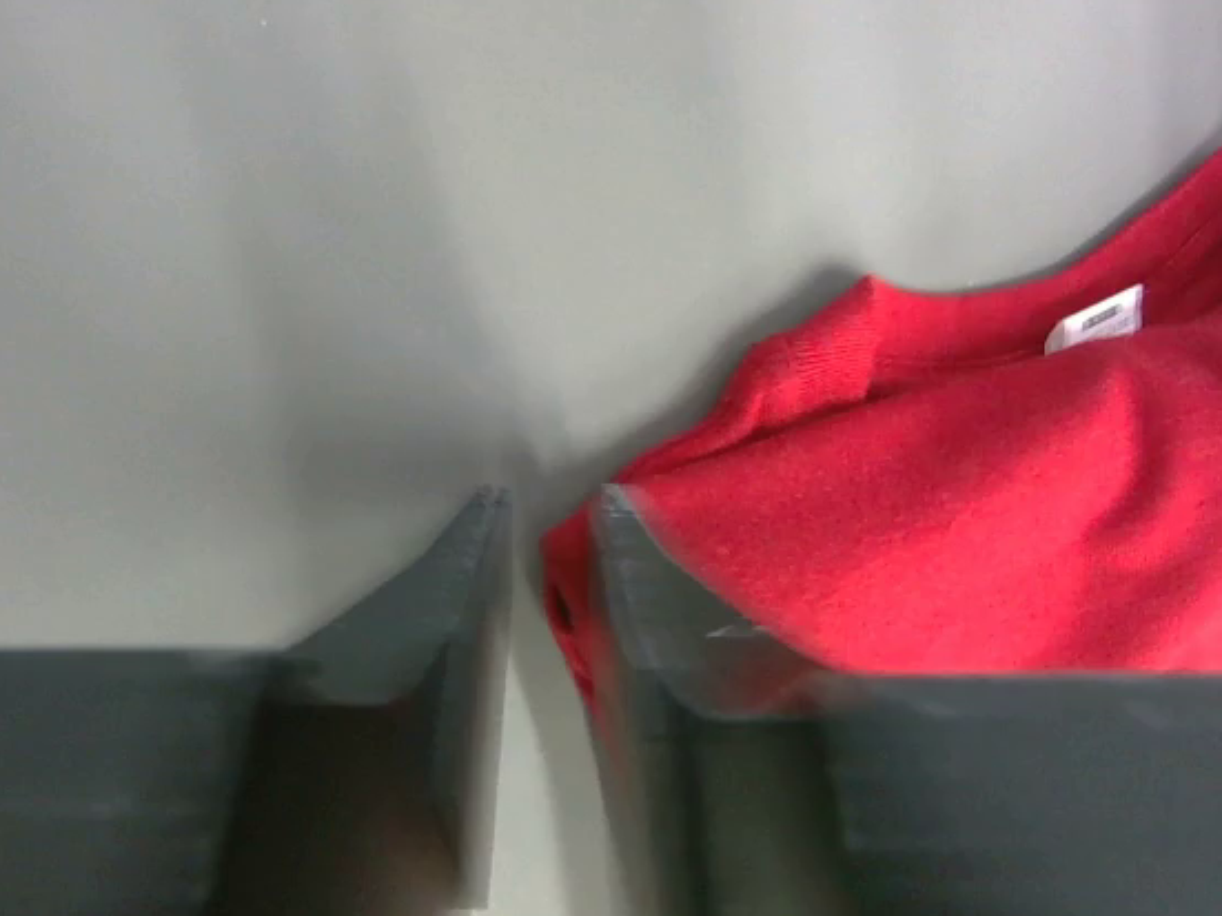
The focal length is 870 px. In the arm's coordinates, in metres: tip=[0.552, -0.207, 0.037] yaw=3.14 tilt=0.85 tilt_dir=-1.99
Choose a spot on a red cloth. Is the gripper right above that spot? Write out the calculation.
Red cloth: pixel (912, 493)
Where the gripper would land: (527, 497)
Error right in the picture ≈ 0.072 m
Error up in the picture ≈ -0.003 m
Picture right, in the arm's axes = (cos(yaw), sin(yaw)) = (cos(3.14), sin(3.14)) = (-1.000, 0.002)
Picture up, in the arm's axes = (-sin(yaw), cos(yaw)) = (-0.002, -1.000)
Move = error right * picture right + error up * picture up = 0.072 * (-1.000, 0.002) + (-0.003) * (-0.002, -1.000) = (-0.072, 0.003) m
Goal = tip + move = (0.552, -0.207) + (-0.072, 0.003) = (0.480, -0.204) m
Length of the move = sqrt((-0.072)^2 + 0.003^2) = 0.072 m
Lined up (within 0.02 m)? 0.072 >= 0.02, so no
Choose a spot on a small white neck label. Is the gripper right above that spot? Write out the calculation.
Small white neck label: pixel (1110, 318)
Where the gripper would land: (527, 497)
Error right in the picture ≈ 0.146 m
Error up in the picture ≈ 0.030 m
Picture right, in the arm's axes = (cos(yaw), sin(yaw)) = (cos(3.14), sin(3.14)) = (-1.000, 0.002)
Picture up, in the arm's axes = (-sin(yaw), cos(yaw)) = (-0.002, -1.000)
Move = error right * picture right + error up * picture up = 0.146 * (-1.000, 0.002) + 0.030 * (-0.002, -1.000) = (-0.146, -0.030) m
Goal = tip + move = (0.552, -0.207) + (-0.146, -0.030) = (0.406, -0.237) m
Length of the move = sqrt((-0.146)^2 + (-0.030)^2) = 0.149 m
Lined up (within 0.02 m)? 0.149 >= 0.02, so no
